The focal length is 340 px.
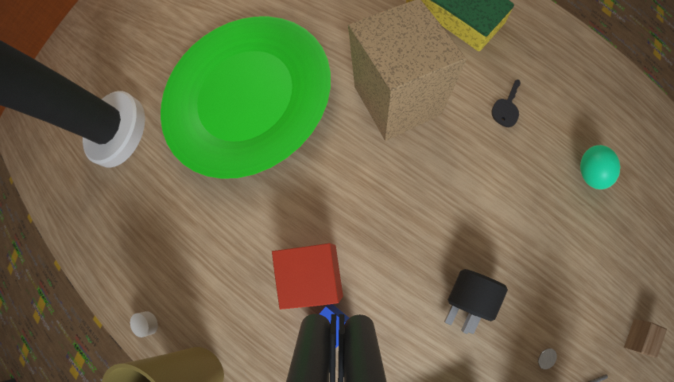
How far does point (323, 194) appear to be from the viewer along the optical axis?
11.71 inches

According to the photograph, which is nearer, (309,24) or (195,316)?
(195,316)

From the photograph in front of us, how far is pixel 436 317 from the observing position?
26.7 centimetres

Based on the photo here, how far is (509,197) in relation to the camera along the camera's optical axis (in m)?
0.280

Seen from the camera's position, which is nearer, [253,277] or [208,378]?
[208,378]

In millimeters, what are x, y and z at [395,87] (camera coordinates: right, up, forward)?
(37, 66, 206)

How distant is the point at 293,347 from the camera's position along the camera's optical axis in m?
0.273

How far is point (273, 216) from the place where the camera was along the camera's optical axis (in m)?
0.298

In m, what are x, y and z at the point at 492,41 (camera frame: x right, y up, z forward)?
(0.168, 0.161, 0.312)

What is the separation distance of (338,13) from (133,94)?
0.260 m

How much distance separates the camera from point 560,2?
1.053 metres

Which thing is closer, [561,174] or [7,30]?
[561,174]

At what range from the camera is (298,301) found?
0.780ft

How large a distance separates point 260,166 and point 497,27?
280mm

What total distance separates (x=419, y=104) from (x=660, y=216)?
1.042ft

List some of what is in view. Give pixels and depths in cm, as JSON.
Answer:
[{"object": "ball", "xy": [600, 167], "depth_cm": 23.9}, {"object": "key", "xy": [506, 108], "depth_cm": 29.3}, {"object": "cube", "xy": [307, 276], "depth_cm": 24.1}, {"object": "plate", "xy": [245, 97], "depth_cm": 32.1}, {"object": "charger", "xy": [475, 298], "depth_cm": 23.0}, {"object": "cap", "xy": [143, 324], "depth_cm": 27.3}]

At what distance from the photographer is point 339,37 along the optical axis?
32.9 cm

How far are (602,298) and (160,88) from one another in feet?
1.738
